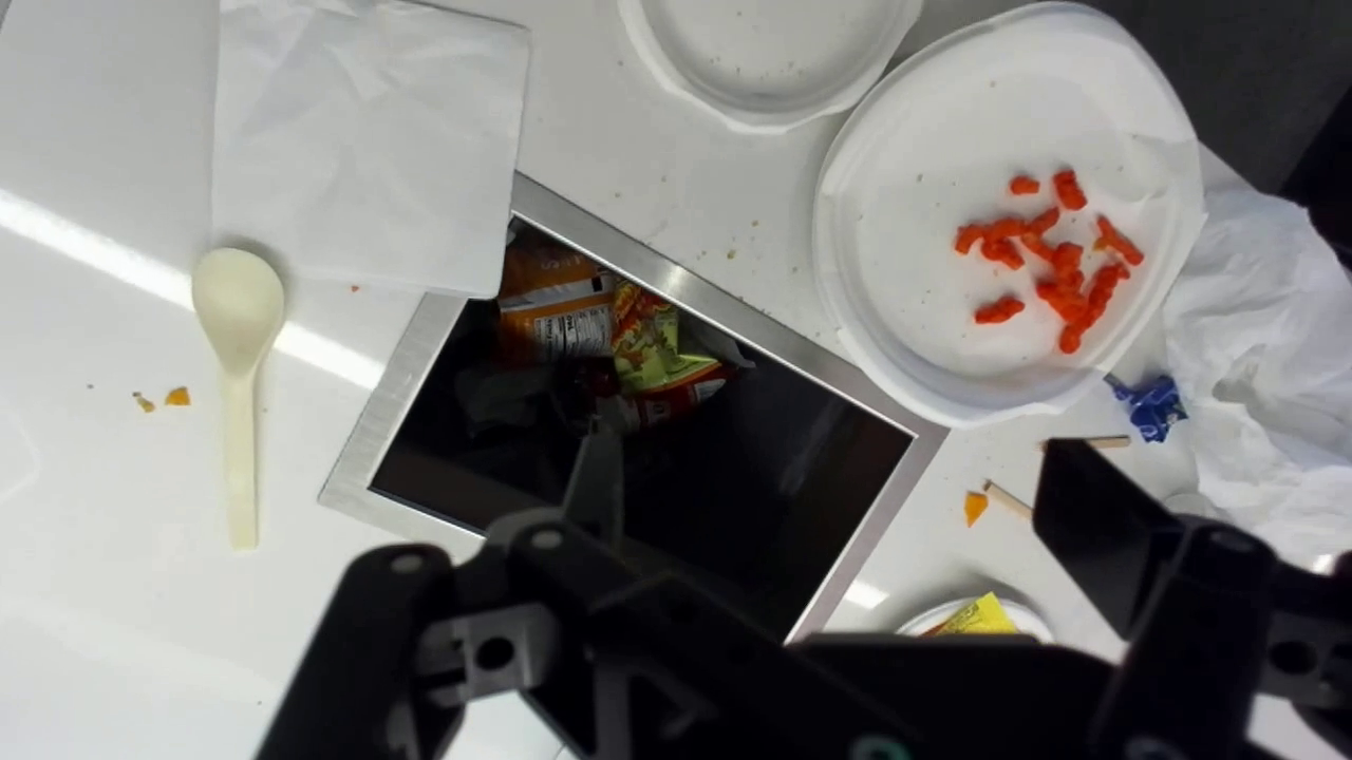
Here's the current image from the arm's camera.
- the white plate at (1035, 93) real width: 207mm
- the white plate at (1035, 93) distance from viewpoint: 394mm
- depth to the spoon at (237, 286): 335mm
